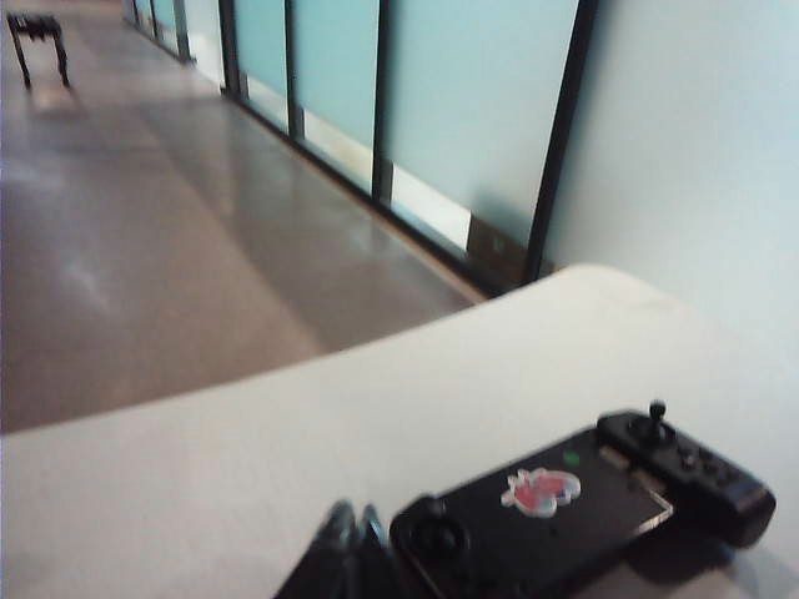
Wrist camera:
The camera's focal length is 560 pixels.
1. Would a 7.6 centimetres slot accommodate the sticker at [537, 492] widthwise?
yes
